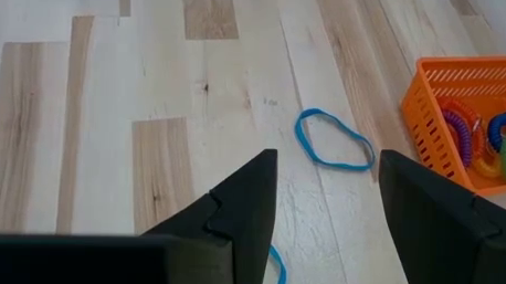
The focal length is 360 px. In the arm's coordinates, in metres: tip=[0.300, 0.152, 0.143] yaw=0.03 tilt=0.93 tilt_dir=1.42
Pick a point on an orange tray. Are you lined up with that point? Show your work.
Orange tray: pixel (505, 123)
Where the gripper would land if lowered vertically: (257, 251)
Gap right in the picture ≈ 0.217 m
Gap up in the picture ≈ 0.114 m
Picture right, in the arm's axes = (cos(yaw), sin(yaw)) = (cos(0.03), sin(0.03)) = (1.000, 0.030)
Picture up, in the arm's axes = (-sin(yaw), cos(yaw)) = (-0.030, 1.000)
Move = gap right × picture right + gap up × picture up = 0.217 × (1.000, 0.030) + 0.114 × (-0.030, 1.000) = (0.214, 0.121) m
Goal = tip + move = (0.300, 0.152) + (0.214, 0.121) = (0.514, 0.273) m
Distance to move = √(0.214² + 0.121²) = 0.246 m
Lined up (within 0.02 m)? 0.246 ≥ 0.02, so no
